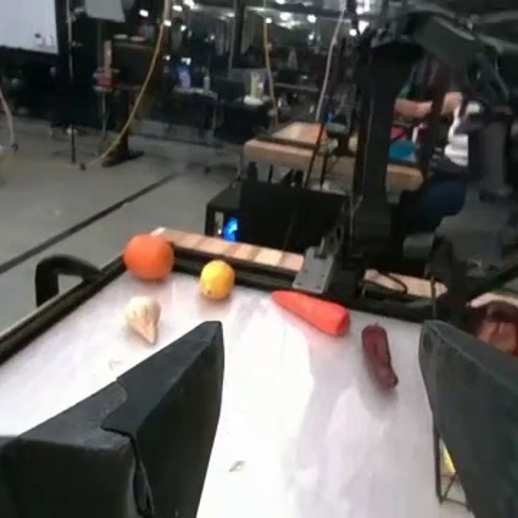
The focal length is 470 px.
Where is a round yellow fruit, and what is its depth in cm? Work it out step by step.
Position in the image: (219, 275)
Edge pixels: (210, 299), (223, 262)
Size in the image = sqrt((223 - 210)^2 + (299 - 262)^2) = 39 px
Physical size: about 6.0 cm
Depth = focal length * physical size / size in the image = 470 * 6.0 / 39 = 72.3 cm
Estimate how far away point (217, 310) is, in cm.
70.0
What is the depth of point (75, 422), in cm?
6.1
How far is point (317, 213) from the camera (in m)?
1.957
